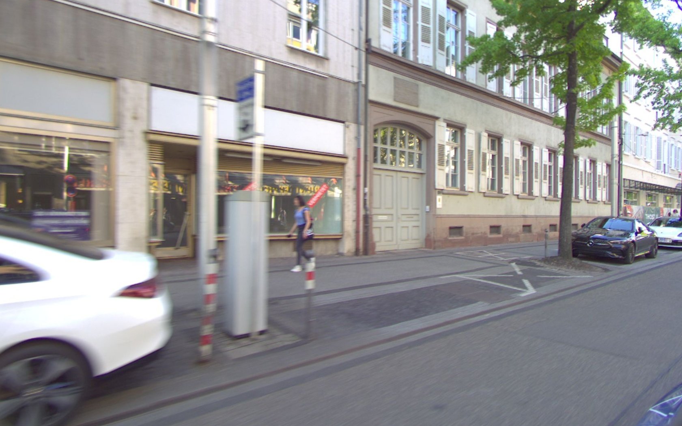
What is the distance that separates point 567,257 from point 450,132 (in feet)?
20.2

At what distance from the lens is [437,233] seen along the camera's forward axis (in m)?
14.4

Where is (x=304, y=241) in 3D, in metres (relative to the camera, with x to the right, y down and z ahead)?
(-0.84, 0.63, 9.17)

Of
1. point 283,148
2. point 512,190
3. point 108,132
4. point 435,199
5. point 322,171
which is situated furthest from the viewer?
point 512,190

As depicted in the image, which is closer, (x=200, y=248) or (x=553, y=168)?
(x=200, y=248)

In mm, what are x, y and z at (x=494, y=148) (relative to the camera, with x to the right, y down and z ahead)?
(6597, -2684, 17315)

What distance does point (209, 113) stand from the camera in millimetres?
5760

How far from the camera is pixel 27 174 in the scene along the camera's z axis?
1414cm

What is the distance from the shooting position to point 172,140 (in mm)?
8454

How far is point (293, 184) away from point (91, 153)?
732 centimetres

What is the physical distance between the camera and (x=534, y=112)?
19.3 meters

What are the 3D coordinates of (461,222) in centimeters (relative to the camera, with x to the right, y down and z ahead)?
(459, 35, 1535)

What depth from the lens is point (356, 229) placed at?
11924 mm

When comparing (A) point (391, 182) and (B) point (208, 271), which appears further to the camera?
(A) point (391, 182)

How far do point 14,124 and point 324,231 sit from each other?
7.11 meters

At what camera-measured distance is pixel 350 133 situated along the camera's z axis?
1175cm

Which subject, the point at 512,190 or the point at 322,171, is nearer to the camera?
the point at 322,171

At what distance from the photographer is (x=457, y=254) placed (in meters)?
12.9

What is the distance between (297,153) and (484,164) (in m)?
9.09

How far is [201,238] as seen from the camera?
573cm

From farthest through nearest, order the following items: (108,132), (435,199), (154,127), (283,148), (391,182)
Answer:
1. (435,199)
2. (391,182)
3. (283,148)
4. (154,127)
5. (108,132)

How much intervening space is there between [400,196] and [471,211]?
12.4ft

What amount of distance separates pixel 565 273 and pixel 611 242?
3786 millimetres
